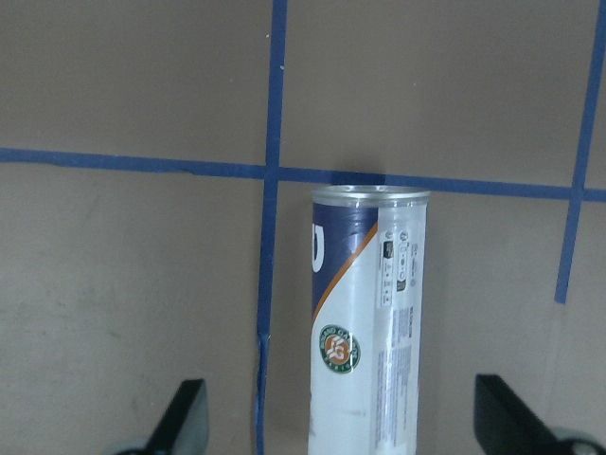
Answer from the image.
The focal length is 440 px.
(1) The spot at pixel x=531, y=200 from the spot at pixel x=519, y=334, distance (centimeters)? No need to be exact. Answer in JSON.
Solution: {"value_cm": 11}
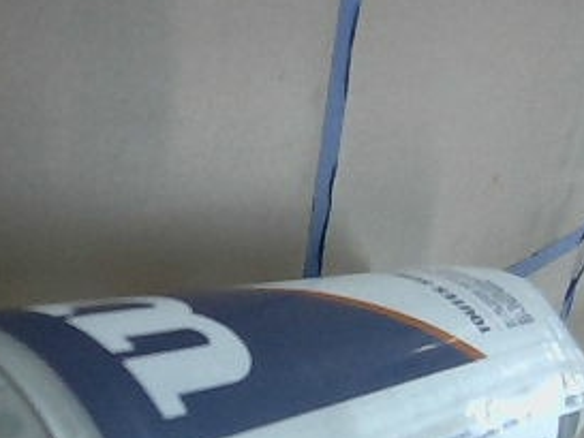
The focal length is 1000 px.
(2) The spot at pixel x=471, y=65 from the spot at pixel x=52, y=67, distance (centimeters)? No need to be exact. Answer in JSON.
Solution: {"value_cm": 18}
